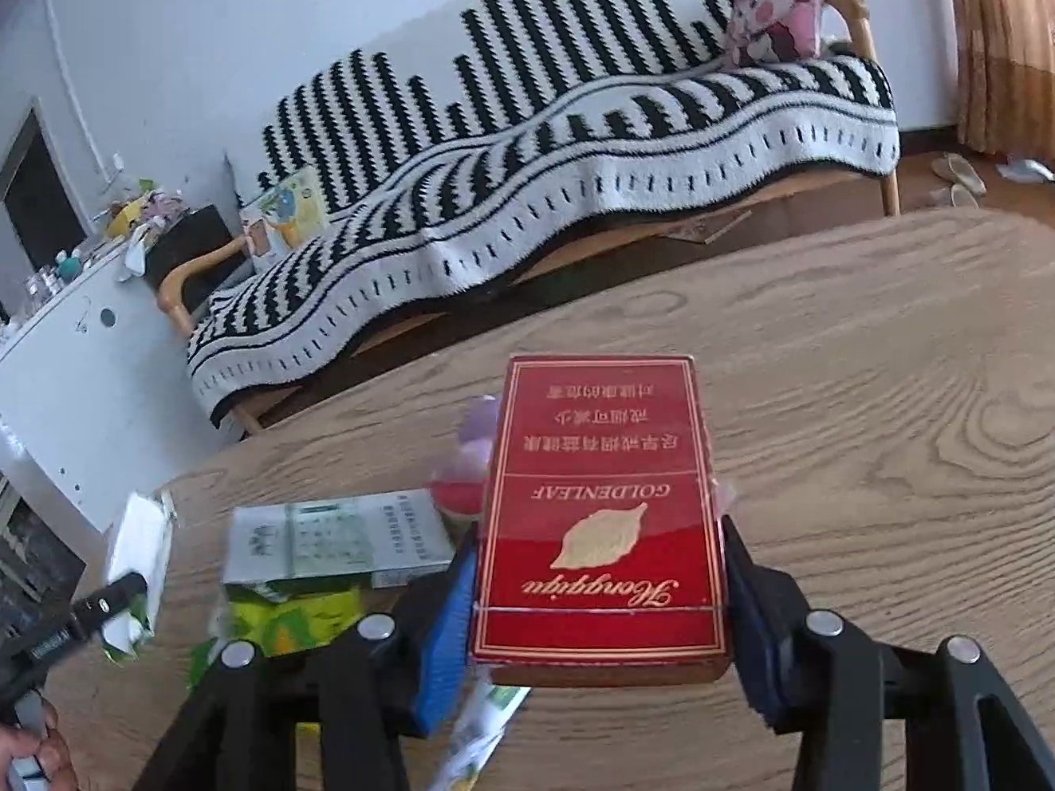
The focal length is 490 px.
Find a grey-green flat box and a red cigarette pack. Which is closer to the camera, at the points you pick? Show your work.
Grey-green flat box: at (335, 543), depth ≈ 18.0 cm
Red cigarette pack: at (598, 505), depth ≈ 12.6 cm
Comparison: 12.6 < 18.0
Answer: red cigarette pack
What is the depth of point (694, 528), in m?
0.12
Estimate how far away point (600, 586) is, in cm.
11.1
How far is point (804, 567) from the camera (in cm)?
15.3
